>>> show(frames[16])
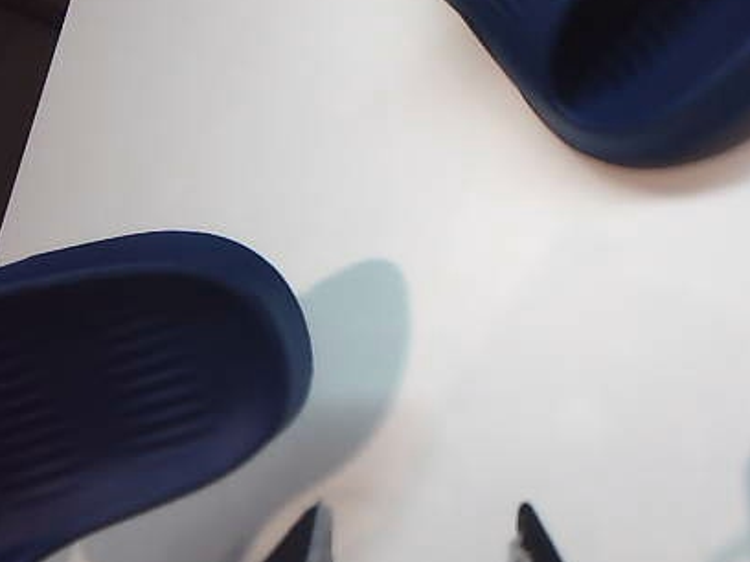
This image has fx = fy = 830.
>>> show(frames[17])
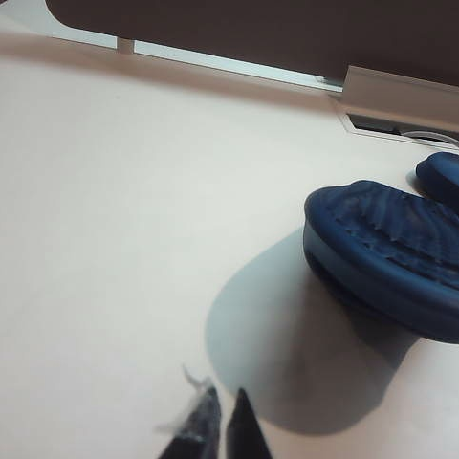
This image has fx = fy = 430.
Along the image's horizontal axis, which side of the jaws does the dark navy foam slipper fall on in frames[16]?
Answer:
left
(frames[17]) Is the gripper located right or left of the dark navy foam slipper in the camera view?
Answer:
left
